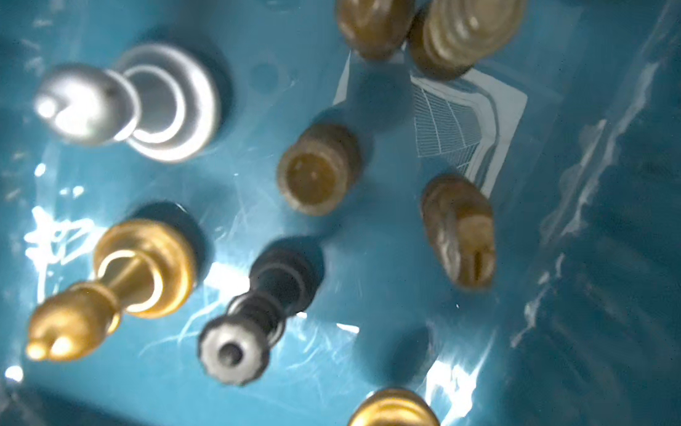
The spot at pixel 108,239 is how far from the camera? Close to 11.2 centimetres.
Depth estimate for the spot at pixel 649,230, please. I'd say 9.0 centimetres.
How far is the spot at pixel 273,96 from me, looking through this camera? About 10.8 centimetres.
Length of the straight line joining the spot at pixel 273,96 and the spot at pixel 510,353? Around 9.4 centimetres.
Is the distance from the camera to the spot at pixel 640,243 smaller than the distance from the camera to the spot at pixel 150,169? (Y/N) Y.
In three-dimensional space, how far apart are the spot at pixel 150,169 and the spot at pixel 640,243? That's roughly 12.4 centimetres.
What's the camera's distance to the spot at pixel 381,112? About 10.6 centimetres.
